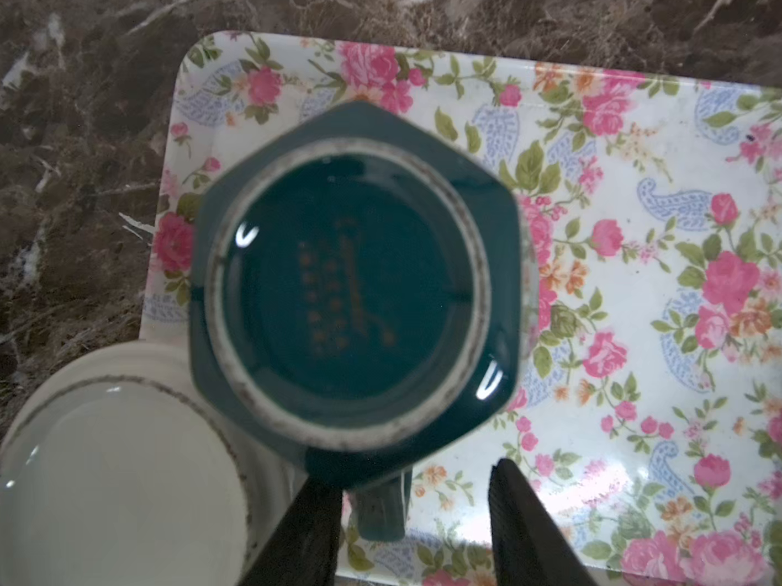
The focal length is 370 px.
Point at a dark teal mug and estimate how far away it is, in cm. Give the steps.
Pixel: (348, 284)
Endpoints: (208, 188), (507, 401)
Span in pixels = sqrt((507 - 208)**2 + (401 - 188)**2) = 367 px
Actual span ~ 6.1 cm
Depth = focal length * actual span / span in pixels = 370 * 6.1 / 367 = 6.1 cm
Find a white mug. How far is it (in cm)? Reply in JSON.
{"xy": [119, 485], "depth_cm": 9.2}
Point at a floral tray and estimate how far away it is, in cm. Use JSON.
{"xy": [653, 428], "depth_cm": 16.5}
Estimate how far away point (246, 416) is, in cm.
6.2
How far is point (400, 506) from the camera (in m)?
0.099
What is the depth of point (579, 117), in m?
0.172
